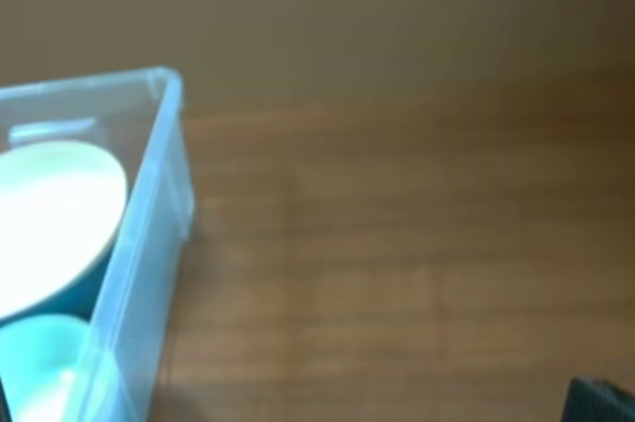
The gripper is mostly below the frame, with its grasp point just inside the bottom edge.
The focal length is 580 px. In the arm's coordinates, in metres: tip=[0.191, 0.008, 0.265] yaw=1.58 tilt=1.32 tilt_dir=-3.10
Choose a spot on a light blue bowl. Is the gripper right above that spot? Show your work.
Light blue bowl: at (38, 353)
Going straight down, the gripper lands: below the image
Gap right in the image ≈ -0.209 m
Gap up in the image ≈ 0.184 m
Image right, in the arm's axes = (cos(yaw), sin(yaw)) = (cos(1.58), sin(1.58)) = (-0.009, 1.000)
Image up, in the arm's axes = (-sin(yaw), cos(yaw)) = (-1.000, -0.009)
Move = gap right × image right + gap up × image up = -0.209 × (-0.009, 1.000) + 0.184 × (-1.000, -0.009) = (-0.182, -0.211) m
Goal = tip + move = (0.191, 0.008) + (-0.182, -0.211) = (0.009, -0.203) m
Length of the move = √((-0.182)² + (-0.211)²) = 0.279 m
Lined up (within 0.02 m)? 0.279 ≥ 0.02, so no
